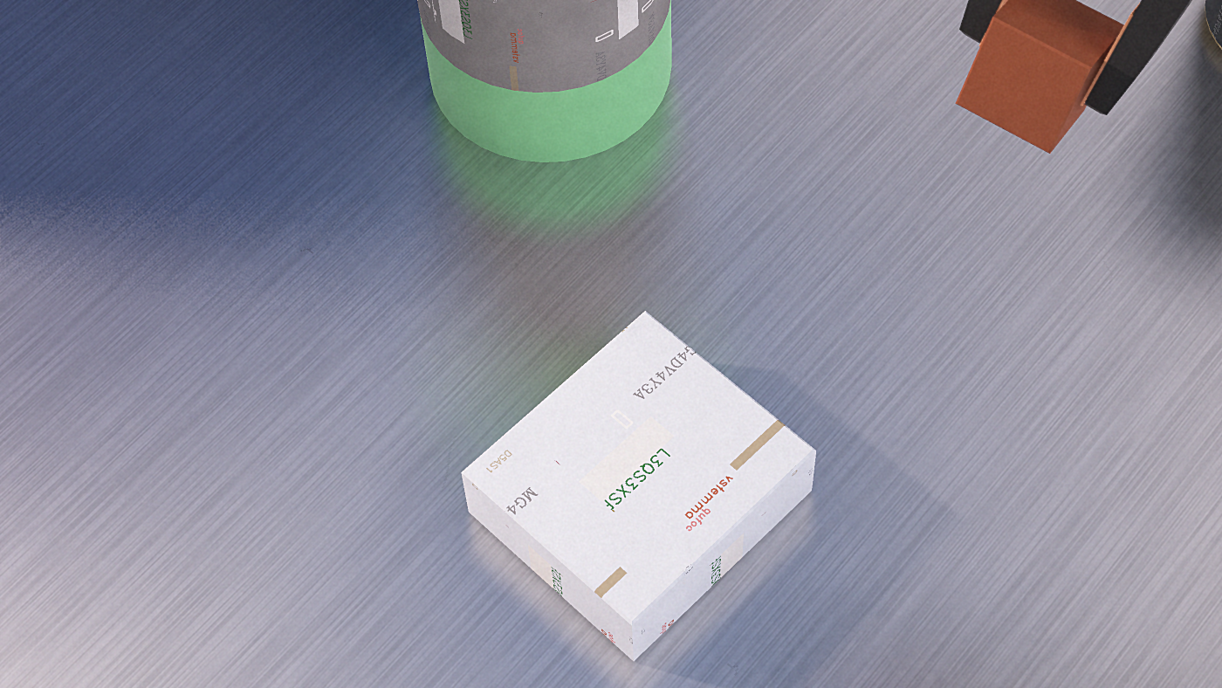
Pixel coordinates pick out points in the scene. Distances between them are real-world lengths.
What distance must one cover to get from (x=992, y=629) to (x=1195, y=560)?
0.226 feet

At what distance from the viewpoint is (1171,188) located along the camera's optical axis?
2.442ft

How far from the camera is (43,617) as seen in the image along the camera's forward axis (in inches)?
26.44

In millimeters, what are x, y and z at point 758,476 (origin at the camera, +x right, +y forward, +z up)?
(45, 658, -41)

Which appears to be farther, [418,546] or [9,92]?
[9,92]

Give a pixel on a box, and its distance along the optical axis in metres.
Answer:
(639, 483), 0.658 metres

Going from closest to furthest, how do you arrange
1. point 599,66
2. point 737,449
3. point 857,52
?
1. point 737,449
2. point 599,66
3. point 857,52

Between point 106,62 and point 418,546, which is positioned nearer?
point 418,546

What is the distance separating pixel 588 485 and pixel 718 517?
41mm

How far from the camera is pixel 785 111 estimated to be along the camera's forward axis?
2.513 ft

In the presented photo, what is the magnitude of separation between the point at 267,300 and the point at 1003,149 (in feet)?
0.858

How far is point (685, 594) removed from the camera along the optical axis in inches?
25.77

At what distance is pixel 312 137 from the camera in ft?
2.512

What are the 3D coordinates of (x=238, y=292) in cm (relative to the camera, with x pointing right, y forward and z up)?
(-12.7, 73.2, 1.7)

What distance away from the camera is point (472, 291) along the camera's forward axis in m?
0.730

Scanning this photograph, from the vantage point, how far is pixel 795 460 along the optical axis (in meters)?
0.661

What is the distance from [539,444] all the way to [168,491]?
12.5 cm

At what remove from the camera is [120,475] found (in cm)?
69.7
